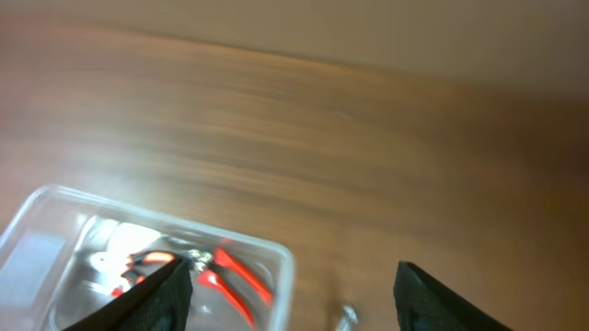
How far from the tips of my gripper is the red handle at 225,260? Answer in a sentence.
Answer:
I'd put it at 340 millimetres.
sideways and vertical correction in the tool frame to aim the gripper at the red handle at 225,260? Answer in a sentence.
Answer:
The gripper should go 92 millimetres left and 218 millimetres down.
